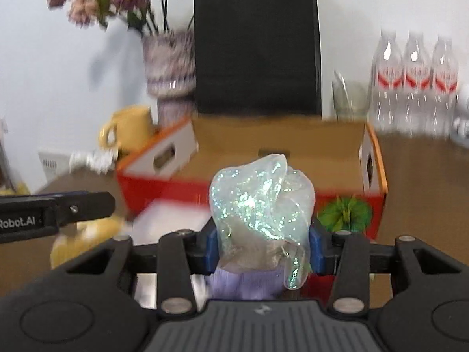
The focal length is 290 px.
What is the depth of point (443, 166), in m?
0.45
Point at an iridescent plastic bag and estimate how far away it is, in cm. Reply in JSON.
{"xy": [262, 203], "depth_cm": 12.5}
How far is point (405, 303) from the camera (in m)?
0.05
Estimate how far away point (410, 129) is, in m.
0.59
